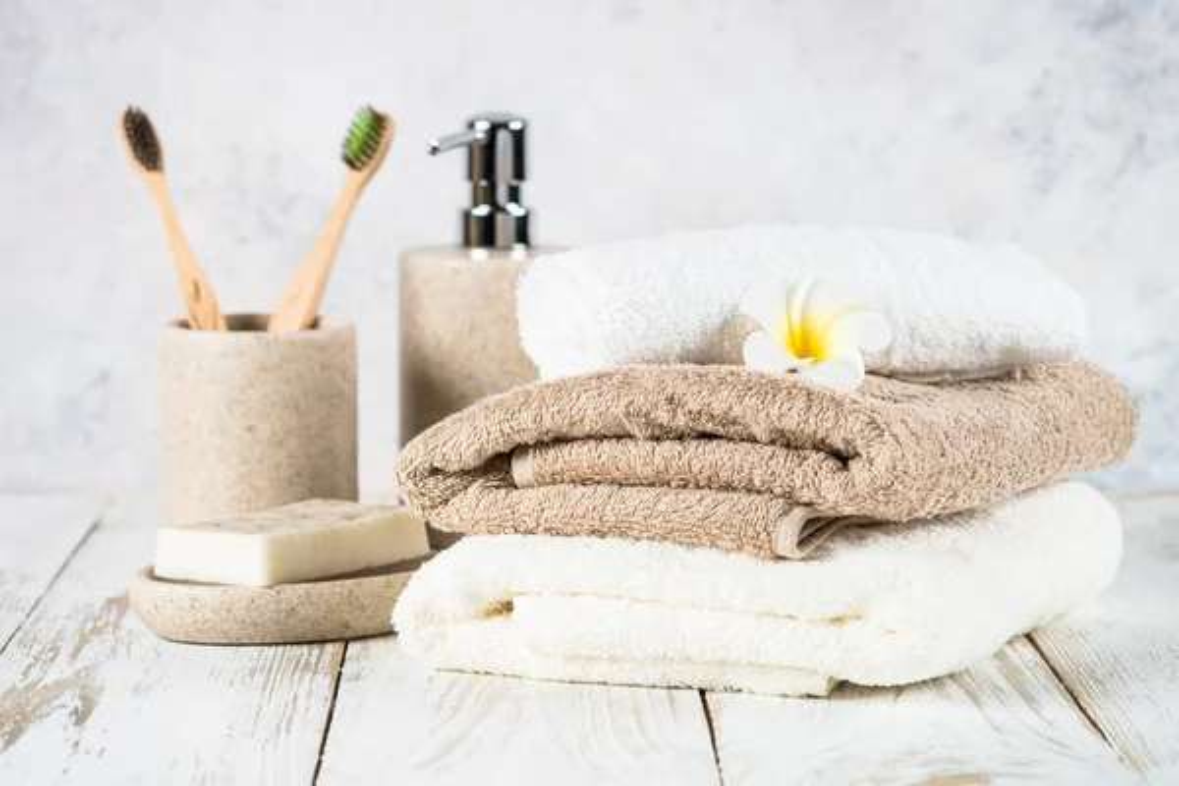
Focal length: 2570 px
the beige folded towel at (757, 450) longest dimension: 0.24 m.
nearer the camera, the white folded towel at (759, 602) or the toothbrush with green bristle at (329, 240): The white folded towel.
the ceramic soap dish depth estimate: 0.91 m.
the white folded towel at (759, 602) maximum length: 0.24 m.
